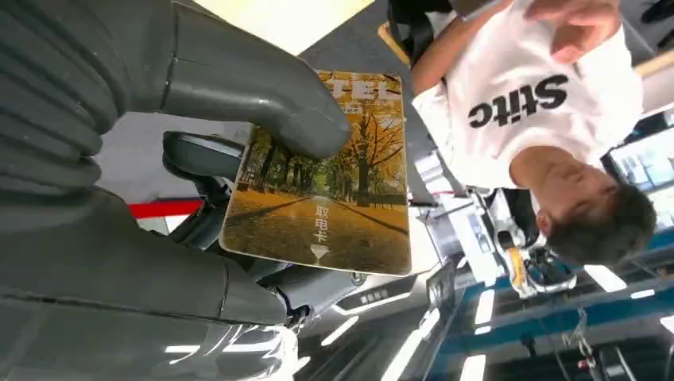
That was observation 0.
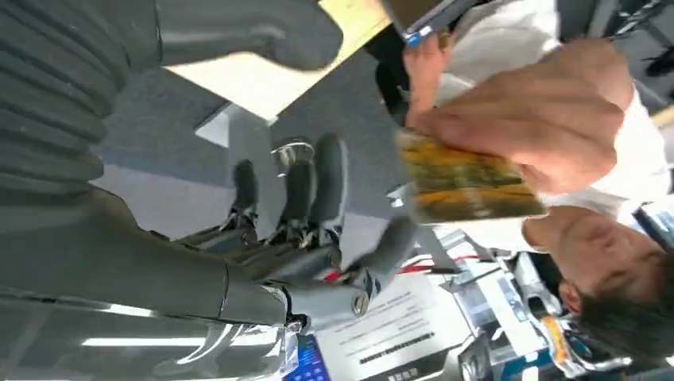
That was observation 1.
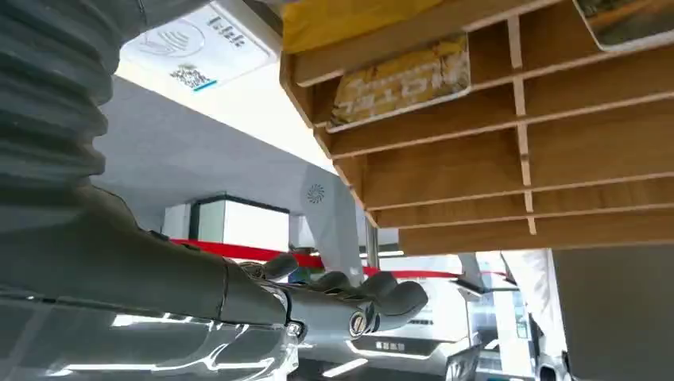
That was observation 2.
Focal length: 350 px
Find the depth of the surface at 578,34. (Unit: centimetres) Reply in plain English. 13.3 cm.
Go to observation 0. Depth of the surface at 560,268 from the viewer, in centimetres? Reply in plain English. I'd say 184.6 cm.
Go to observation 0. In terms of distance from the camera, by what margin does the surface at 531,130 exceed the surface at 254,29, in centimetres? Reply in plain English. About 26.3 cm further away.
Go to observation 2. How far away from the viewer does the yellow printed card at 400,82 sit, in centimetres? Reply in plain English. It's about 13.1 cm away.
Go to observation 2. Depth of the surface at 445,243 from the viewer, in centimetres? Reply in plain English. 25.8 cm.
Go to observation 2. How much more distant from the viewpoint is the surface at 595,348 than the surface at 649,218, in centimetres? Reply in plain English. Roughly 7.1 cm.
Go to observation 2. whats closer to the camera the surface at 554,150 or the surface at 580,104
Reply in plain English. The surface at 580,104 is closer.
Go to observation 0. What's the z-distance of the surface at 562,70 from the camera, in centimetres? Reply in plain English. It's roughly 76.8 cm from the lens.
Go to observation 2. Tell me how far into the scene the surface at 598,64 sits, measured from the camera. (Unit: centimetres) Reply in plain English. Looks like 15.0 cm.
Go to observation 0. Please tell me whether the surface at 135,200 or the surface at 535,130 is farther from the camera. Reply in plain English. Probably the surface at 135,200.
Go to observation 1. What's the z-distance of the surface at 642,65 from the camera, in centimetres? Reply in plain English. Its depth is about 222.9 cm.
